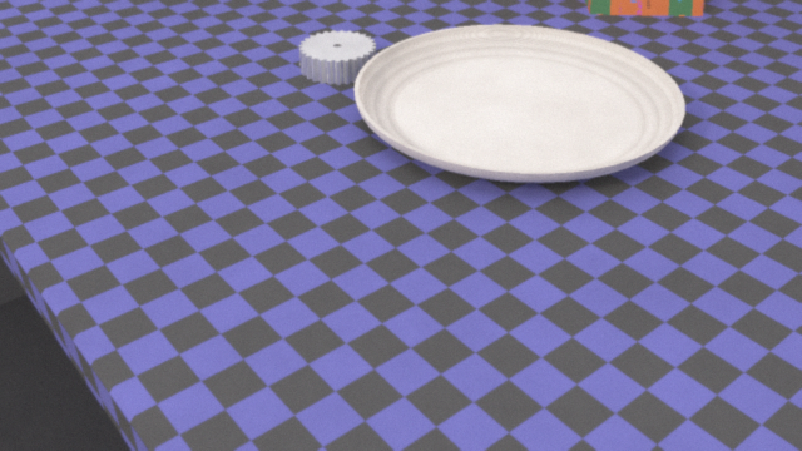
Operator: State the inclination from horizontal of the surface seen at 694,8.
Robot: 64°
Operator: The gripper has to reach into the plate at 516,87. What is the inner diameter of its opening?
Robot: 0.185 metres
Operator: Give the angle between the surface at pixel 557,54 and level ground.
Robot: 24°
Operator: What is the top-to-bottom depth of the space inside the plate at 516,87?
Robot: 0.015 metres
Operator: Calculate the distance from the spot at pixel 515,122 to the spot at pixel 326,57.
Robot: 0.129 metres
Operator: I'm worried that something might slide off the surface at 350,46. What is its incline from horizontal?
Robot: 0°
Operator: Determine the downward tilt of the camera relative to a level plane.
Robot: 36°
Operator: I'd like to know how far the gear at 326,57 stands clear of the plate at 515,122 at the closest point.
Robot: 0.006 metres
